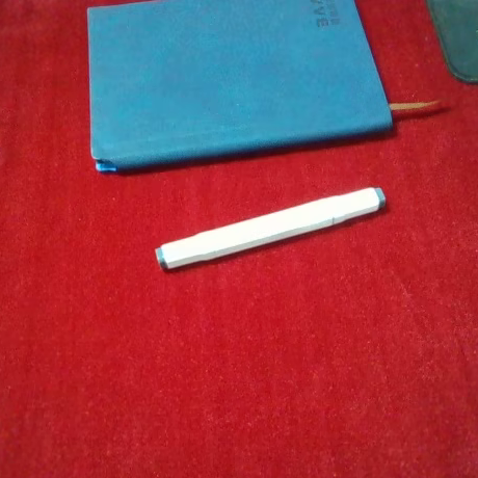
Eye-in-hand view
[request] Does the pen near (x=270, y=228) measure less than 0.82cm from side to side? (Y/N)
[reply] N
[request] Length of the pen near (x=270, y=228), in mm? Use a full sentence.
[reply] At its longest, the pen near (x=270, y=228) measures roughly 152mm.
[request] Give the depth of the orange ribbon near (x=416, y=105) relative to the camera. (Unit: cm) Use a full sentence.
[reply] Relative to the camera, the orange ribbon near (x=416, y=105) sits at a depth of 44.6cm.
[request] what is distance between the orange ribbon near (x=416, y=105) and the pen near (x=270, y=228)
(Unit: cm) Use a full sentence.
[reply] Going straight from the orange ribbon near (x=416, y=105) to the pen near (x=270, y=228) covers 14.4cm.
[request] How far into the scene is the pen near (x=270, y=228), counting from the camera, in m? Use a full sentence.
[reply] The pen near (x=270, y=228) has a depth from the camera of 0.402m.
